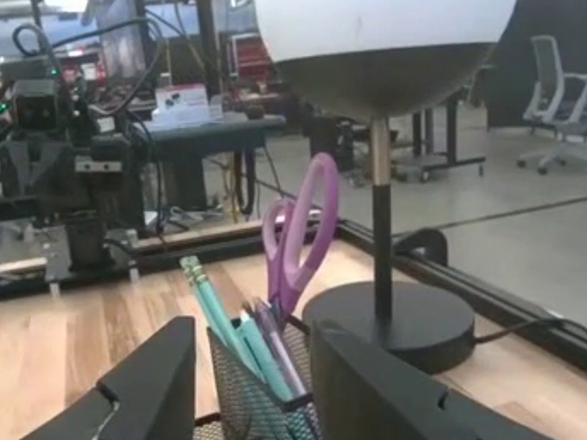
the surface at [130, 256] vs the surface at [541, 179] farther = surface at [541, 179]
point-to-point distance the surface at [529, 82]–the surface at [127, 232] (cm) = 500.8
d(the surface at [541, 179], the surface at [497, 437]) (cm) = 502.8
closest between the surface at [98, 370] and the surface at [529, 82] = surface at [98, 370]
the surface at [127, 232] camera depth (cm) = 79.3
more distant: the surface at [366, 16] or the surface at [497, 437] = surface at [366, 16]
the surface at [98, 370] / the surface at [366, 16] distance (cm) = 37.5
